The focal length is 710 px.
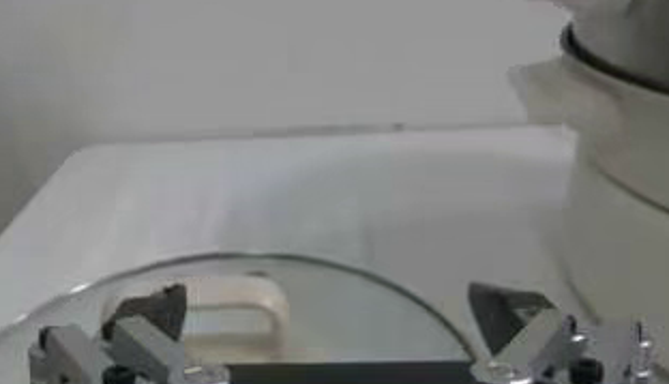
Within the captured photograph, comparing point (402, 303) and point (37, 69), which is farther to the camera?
point (37, 69)

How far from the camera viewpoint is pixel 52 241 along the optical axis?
0.51 metres

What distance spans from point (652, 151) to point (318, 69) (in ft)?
1.30

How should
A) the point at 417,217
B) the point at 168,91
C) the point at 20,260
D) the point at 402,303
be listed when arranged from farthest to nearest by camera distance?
1. the point at 168,91
2. the point at 417,217
3. the point at 20,260
4. the point at 402,303

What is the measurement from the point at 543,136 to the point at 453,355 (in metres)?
0.35

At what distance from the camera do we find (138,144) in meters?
0.69

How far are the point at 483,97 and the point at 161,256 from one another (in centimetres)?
36.4

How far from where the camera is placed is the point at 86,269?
471 mm

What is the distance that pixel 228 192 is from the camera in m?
0.58

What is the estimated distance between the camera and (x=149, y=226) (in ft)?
1.72

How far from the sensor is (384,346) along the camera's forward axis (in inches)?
15.42

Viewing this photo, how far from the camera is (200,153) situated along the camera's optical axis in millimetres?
664

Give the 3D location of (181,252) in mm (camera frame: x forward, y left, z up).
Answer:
(491, 108, -41)

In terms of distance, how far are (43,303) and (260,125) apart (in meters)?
0.32

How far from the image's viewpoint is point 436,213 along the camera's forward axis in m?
0.54

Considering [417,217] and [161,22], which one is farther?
[161,22]

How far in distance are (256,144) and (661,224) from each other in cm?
41.4

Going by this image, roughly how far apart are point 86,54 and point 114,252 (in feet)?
0.85

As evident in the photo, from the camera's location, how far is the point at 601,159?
0.37 metres

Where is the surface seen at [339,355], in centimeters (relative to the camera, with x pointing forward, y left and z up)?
(38.7, -0.2, -8.6)

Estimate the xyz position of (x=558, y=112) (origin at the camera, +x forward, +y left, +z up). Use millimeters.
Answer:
(357, -111, 40)

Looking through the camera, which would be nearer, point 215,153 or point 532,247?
point 532,247

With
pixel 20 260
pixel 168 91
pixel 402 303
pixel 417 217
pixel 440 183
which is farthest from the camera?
pixel 168 91
